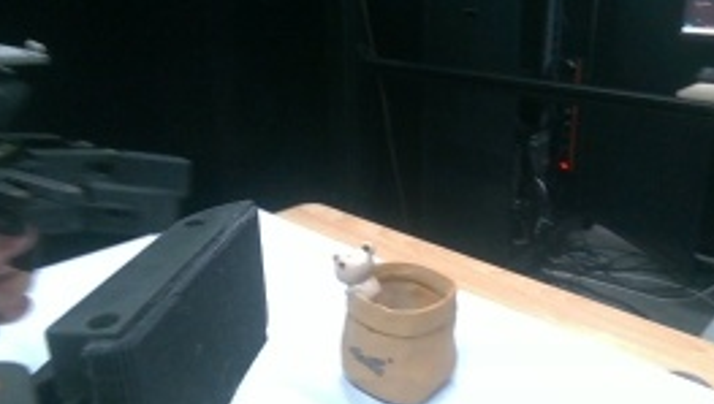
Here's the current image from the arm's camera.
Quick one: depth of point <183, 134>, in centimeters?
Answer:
I'd estimate 142.6 cm.
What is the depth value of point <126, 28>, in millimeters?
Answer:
I'd estimate 1295 mm.
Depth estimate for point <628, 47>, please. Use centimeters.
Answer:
Close to 195.3 cm.
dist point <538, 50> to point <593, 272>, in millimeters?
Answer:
Roughly 836 mm in a straight line.
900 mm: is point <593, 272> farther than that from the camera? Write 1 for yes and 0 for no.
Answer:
1
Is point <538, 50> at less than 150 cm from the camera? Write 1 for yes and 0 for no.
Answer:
0
